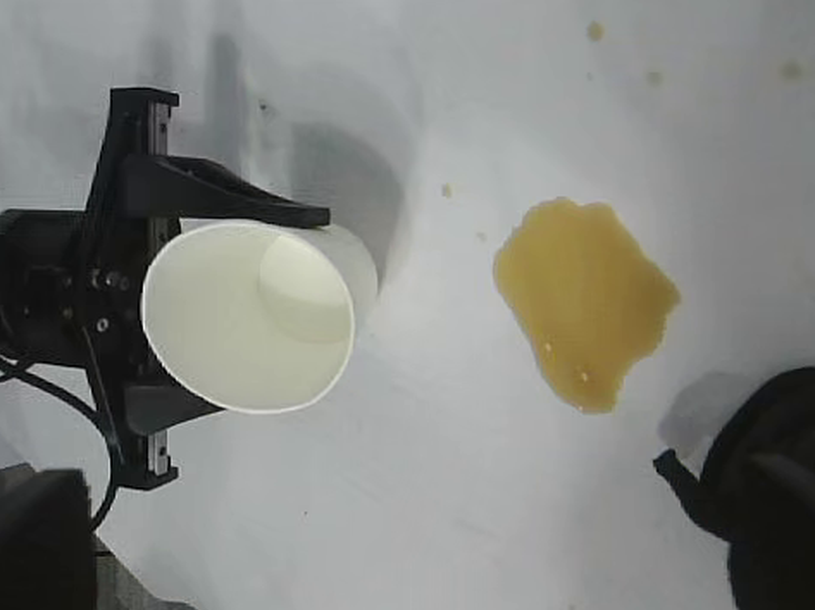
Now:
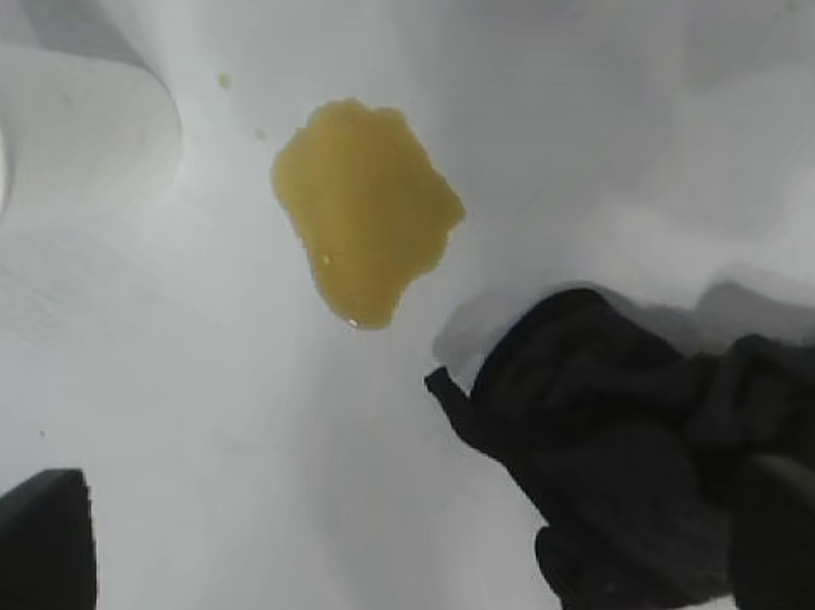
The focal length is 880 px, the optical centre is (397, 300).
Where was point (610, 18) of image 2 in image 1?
[813, 101]
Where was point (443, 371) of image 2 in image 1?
[671, 453]
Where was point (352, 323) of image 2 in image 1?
[578, 407]
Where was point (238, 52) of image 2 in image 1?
[458, 166]
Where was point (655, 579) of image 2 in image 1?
out of view
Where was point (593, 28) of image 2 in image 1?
[796, 112]
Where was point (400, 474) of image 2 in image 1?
[636, 556]
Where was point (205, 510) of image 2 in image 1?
[451, 589]
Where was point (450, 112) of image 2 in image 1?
[658, 203]
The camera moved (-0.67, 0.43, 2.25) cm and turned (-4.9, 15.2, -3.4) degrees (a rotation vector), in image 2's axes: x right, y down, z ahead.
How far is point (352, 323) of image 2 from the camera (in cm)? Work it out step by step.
In image 1: (578, 407)
Lens distortion: small
Without the rotation = (578, 407) rotated by (4.9, -15.2, 3.4) degrees = (337, 333)
Disparity in x = 337 - 352 = -15 px
Pixels from centre = 337 - 397 = -60 px
Depth = (focal length × move right - pixels from centre × move ahead) / disparity = (880 × (-0.67) - (-60) × 2.25) / (-15) = (-589.6 - (-135)) / (-15) = -454.6 / (-15) = 30.3 cm
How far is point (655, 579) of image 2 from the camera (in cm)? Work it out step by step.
In image 1: out of view, so can't triangulate
Depth ≈ 21.9 cm
